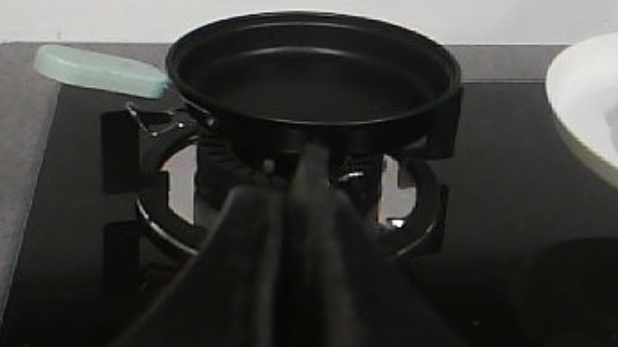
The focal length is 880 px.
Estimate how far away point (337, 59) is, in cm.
56.0
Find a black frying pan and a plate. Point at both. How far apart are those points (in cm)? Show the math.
Black frying pan: at (273, 81), depth ≈ 54.0 cm
Plate: at (595, 74), depth ≈ 53.0 cm
Offset in the image plane ≈ 19.4 cm
Depth offset = 54.0 - 53.0 = 1.0 cm
Distance = √(offset in the image plane² + depth offset²) = √(19.4² + 1.0²) = 19.4 cm
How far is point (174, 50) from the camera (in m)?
0.501
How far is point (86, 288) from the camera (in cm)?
43.0
